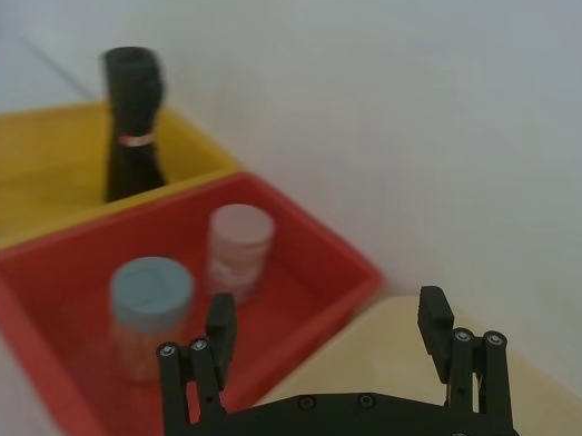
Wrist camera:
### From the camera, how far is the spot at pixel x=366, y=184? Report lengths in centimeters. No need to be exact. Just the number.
36

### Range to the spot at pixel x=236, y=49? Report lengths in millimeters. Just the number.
408

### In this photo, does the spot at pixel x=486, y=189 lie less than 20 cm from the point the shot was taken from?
No

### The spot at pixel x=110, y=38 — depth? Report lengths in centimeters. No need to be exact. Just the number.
54

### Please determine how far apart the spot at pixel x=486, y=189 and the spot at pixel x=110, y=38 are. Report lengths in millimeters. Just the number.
477

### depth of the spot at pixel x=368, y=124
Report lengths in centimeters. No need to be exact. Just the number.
34

